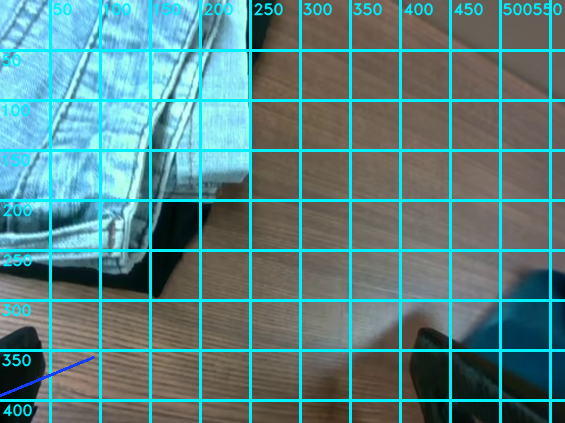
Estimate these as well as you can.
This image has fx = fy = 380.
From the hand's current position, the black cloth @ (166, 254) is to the left.
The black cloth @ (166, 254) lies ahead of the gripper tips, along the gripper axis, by 3.9 inches.
